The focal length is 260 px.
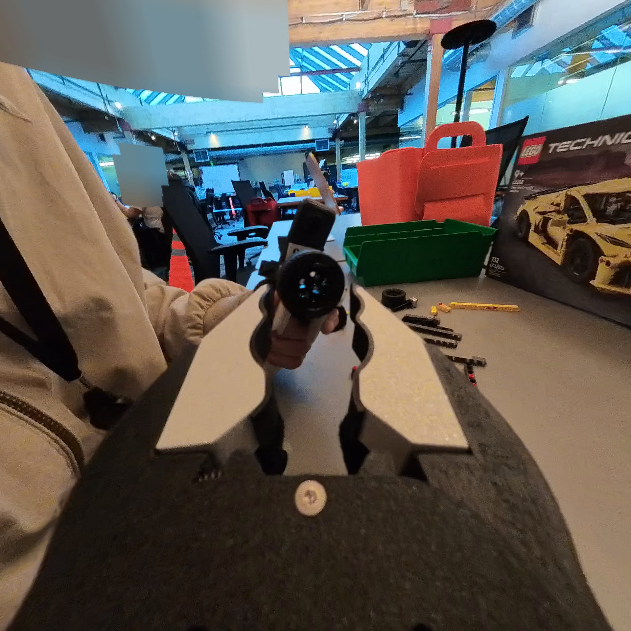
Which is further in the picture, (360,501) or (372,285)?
(372,285)

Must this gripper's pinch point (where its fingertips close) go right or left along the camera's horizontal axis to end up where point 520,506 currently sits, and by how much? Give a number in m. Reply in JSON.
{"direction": "right", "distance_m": 0.041}

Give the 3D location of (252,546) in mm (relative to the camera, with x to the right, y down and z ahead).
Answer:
(-10, 38, 44)

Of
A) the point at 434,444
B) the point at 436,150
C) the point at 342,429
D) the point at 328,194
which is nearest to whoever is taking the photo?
the point at 434,444

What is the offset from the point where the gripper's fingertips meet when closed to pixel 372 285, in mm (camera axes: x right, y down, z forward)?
(129, -53, 442)

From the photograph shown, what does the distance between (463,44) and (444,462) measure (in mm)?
3448

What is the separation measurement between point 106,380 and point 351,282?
0.499m

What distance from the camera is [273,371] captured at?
33.4 centimetres

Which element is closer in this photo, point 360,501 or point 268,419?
point 360,501

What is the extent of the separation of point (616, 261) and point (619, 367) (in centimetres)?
17.0

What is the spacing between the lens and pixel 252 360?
3.36 inches

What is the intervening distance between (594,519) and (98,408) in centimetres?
38.1

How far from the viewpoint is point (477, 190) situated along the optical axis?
0.735m

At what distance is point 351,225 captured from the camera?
1.428m

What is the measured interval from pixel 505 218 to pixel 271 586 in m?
0.657

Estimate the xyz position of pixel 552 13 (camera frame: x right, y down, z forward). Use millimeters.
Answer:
(3183, -4042, 3549)

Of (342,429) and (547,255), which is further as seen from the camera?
(547,255)

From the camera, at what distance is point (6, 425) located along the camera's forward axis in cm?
16.8

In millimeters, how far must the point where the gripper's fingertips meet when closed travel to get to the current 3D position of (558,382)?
312

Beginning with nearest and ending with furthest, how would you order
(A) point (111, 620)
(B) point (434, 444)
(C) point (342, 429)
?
(A) point (111, 620) → (B) point (434, 444) → (C) point (342, 429)

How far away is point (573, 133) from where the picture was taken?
403mm

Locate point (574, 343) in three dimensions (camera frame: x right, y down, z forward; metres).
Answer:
(0.342, 0.037, 0.350)

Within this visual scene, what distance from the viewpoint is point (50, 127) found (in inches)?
9.17

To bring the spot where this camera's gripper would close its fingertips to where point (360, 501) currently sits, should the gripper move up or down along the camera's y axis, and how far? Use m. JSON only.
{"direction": "down", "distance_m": 0.050}

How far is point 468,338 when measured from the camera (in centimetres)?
38.0

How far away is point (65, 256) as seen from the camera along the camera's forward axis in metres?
0.222

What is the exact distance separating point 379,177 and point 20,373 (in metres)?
0.909
